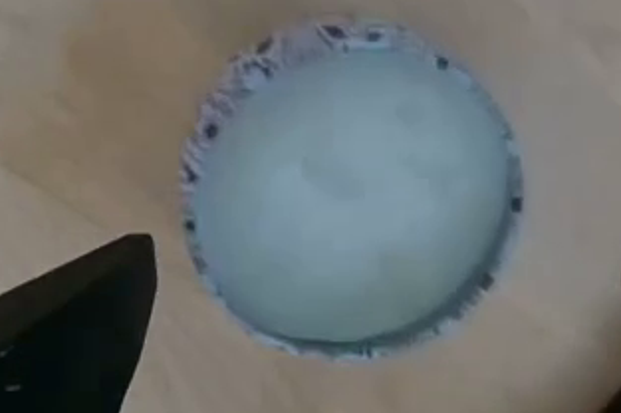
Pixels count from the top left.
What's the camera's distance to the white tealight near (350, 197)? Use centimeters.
11.3
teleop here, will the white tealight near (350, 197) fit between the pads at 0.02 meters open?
no
